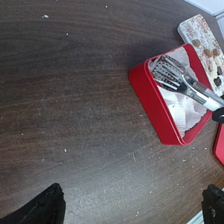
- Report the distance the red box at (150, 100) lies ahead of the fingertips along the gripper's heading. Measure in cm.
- Approx. 23.1 cm.
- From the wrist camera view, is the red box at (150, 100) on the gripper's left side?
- No.
